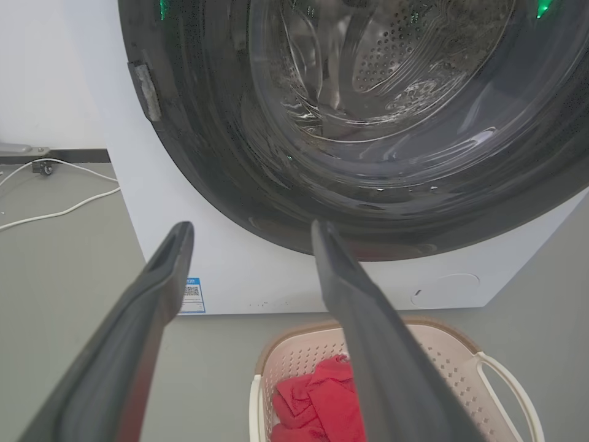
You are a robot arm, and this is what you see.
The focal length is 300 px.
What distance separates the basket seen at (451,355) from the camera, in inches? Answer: I'd estimate 17.6 in.
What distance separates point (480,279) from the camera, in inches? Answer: I'd estimate 21.8 in.
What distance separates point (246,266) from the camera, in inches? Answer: I'd estimate 18.2 in.
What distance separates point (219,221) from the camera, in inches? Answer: I'd estimate 15.4 in.
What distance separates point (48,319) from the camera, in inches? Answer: I'd estimate 21.4 in.
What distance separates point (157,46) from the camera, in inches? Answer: I'd estimate 8.7 in.
